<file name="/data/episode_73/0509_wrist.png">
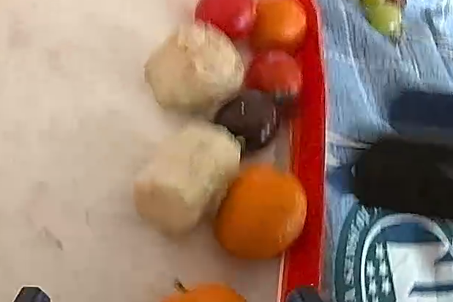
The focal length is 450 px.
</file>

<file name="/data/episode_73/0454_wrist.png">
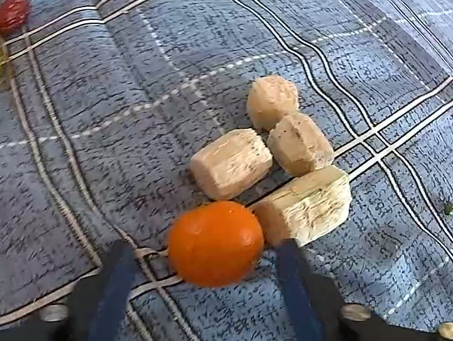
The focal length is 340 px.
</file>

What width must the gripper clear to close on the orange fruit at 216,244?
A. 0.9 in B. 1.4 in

B. 1.4 in

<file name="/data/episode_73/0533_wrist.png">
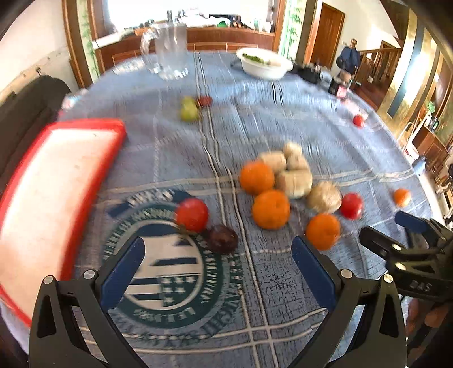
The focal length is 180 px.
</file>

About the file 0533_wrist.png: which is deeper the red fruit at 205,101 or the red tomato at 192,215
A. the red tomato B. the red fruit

B. the red fruit

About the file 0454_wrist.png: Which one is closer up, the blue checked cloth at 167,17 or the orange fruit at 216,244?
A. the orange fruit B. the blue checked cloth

A. the orange fruit

